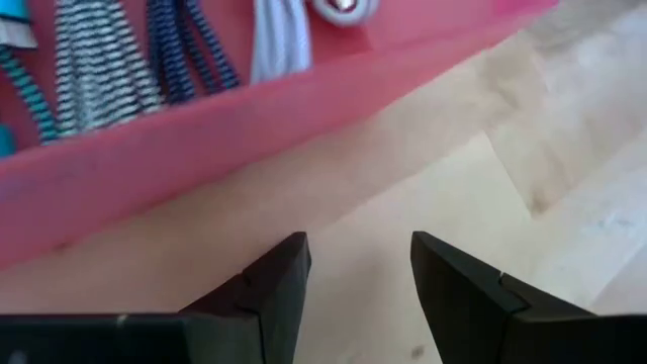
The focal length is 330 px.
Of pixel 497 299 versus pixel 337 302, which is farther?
pixel 337 302

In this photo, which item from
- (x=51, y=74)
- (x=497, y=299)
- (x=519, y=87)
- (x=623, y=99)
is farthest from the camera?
(x=623, y=99)

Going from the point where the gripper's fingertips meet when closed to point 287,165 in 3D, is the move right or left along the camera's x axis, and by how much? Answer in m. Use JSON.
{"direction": "left", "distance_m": 0.023}

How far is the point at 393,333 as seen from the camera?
0.357 ft

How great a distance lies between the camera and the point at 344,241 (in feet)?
0.36

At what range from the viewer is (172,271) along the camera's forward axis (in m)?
0.09

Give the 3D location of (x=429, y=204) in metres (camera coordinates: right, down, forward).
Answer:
(0.038, 0.007, 0.122)

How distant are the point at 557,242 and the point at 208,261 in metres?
0.14

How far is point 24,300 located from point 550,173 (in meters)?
0.19

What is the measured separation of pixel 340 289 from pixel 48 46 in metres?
0.11

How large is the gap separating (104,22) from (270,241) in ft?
0.26

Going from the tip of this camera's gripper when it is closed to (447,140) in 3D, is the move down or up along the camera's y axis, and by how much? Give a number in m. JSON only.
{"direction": "up", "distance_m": 0.037}

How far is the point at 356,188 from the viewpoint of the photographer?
0.372 ft

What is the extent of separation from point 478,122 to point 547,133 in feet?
0.13

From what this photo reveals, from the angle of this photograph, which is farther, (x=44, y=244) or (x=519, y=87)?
(x=519, y=87)

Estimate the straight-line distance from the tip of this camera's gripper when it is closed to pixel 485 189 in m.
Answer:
0.06

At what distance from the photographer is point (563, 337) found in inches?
1.81

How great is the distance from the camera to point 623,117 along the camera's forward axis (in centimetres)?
16.5

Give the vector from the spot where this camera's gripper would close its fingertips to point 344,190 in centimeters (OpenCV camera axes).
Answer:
(-0.4, -1.7, 0.2)

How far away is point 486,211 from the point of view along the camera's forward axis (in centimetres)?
12.9

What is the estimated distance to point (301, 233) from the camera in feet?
0.34

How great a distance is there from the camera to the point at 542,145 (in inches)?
5.70

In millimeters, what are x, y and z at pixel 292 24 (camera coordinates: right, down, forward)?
(-12, -56, 113)

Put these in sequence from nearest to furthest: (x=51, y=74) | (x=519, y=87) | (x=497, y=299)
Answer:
1. (x=497, y=299)
2. (x=51, y=74)
3. (x=519, y=87)

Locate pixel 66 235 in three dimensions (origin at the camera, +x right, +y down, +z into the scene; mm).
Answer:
(-66, 13, 82)

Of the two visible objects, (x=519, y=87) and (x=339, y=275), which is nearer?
(x=339, y=275)

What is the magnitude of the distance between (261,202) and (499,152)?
0.10 meters
